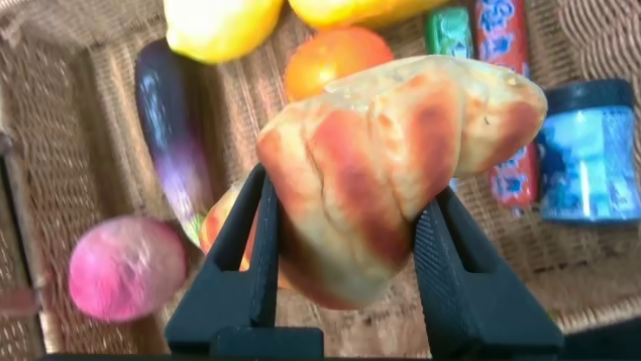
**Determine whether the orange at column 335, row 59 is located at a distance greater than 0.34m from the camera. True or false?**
false

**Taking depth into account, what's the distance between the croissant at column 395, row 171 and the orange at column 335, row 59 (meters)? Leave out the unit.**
0.120

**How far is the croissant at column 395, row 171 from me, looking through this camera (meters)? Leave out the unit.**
0.088

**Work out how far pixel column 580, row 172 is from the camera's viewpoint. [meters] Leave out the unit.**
0.188

